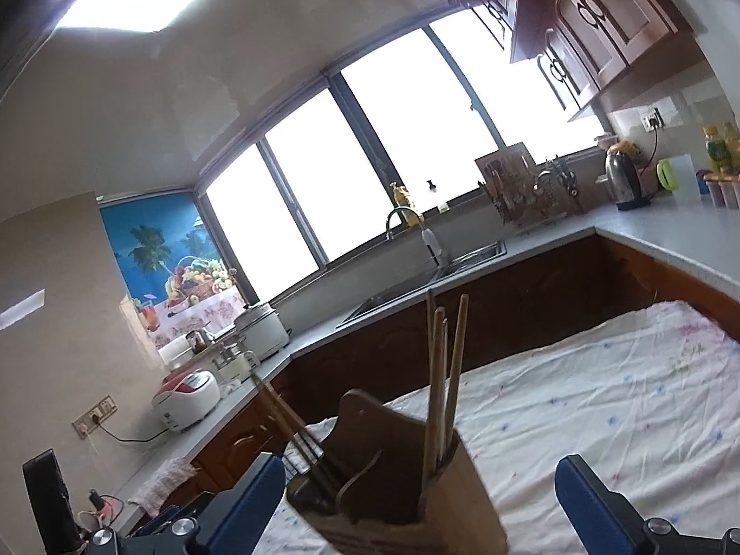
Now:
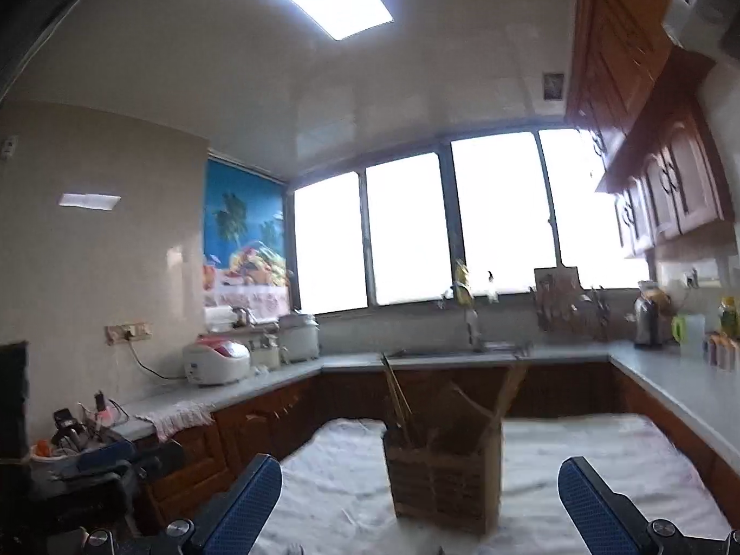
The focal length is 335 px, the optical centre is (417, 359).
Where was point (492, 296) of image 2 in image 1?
[442, 205]
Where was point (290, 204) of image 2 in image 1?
[204, 205]
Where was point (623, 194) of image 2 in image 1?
[545, 52]
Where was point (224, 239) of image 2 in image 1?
[150, 273]
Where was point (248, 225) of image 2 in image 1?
[170, 246]
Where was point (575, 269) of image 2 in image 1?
[520, 144]
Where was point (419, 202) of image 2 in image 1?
[329, 143]
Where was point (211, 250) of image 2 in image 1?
[141, 290]
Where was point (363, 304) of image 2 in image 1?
[314, 267]
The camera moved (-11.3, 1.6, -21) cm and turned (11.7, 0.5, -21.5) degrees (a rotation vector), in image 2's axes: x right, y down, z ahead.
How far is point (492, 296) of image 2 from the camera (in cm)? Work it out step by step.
Match in image 1: (442, 205)
Lens distortion: too large to triangulate
Depth by eye ≈ 193.7 cm
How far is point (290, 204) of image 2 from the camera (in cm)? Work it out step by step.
Match in image 1: (204, 205)
Lens distortion: too large to triangulate
Depth by eye ≈ 238.9 cm
